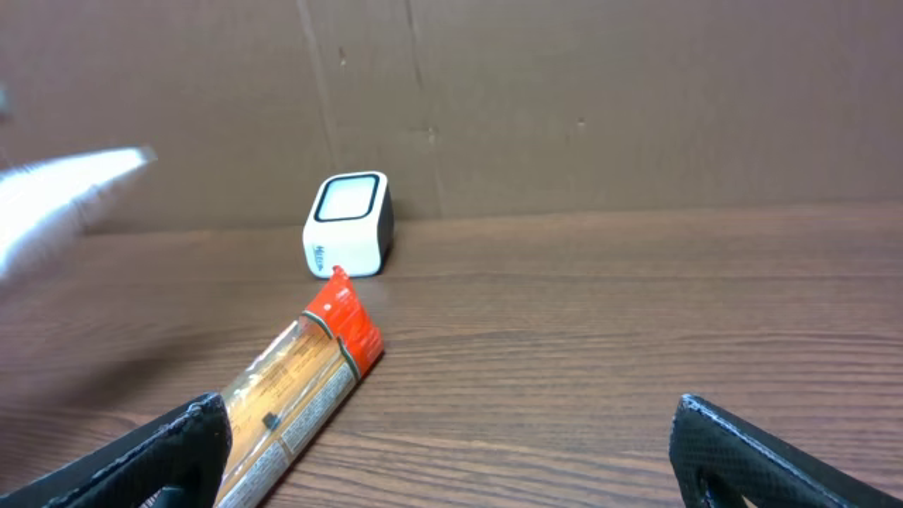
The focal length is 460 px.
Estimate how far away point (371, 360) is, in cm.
38.0
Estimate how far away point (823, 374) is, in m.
0.317
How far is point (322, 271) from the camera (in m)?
0.538
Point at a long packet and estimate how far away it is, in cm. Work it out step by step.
Position in the image: (284, 397)
Opposite edges: (252, 364), (322, 423)
Span in pixels = √((322 - 252)² + (423 - 364)²) = 92 px
Real span ≈ 6.3 cm
Distance = focal length · real span / span in pixels = 460 · 6.3 / 92 = 31.5 cm
